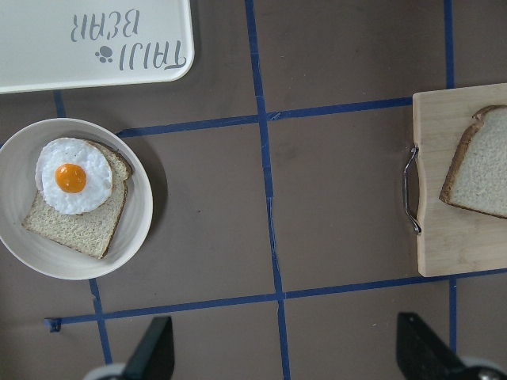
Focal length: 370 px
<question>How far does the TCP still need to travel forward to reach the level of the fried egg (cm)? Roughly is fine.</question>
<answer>28 centimeters.</answer>
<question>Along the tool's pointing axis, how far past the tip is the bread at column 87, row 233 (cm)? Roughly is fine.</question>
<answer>30 centimeters.</answer>
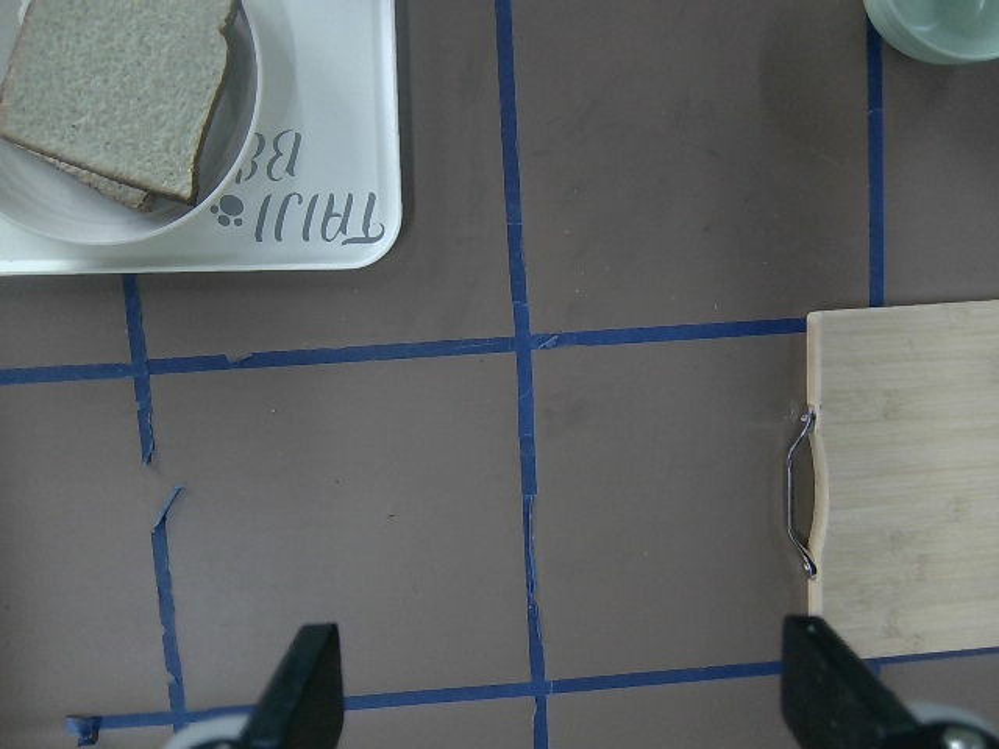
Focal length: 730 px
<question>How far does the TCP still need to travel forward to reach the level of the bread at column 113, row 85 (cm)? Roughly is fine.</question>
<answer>26 centimeters.</answer>
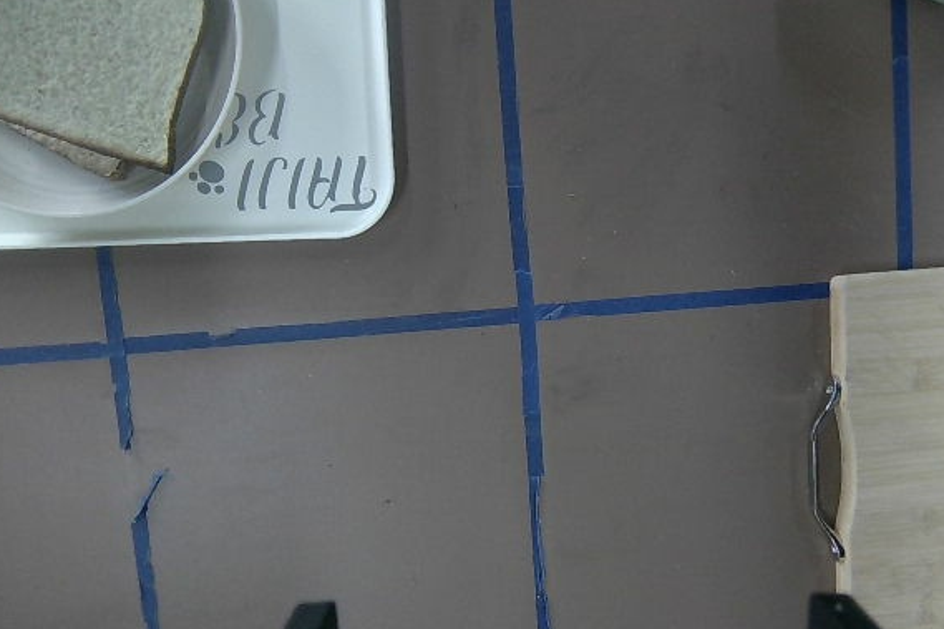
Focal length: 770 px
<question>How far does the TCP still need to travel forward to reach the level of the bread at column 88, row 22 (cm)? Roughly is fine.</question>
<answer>25 centimeters.</answer>
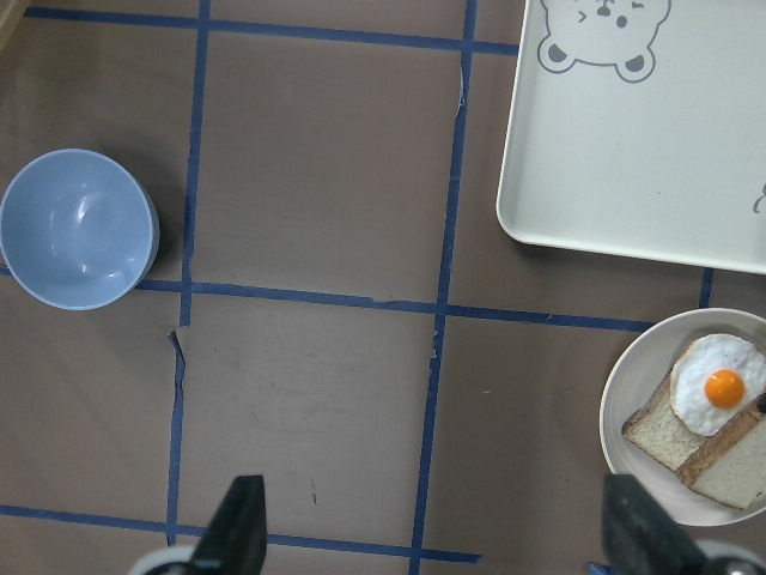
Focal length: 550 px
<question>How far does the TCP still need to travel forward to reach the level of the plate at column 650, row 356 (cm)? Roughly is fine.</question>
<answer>35 centimeters.</answer>
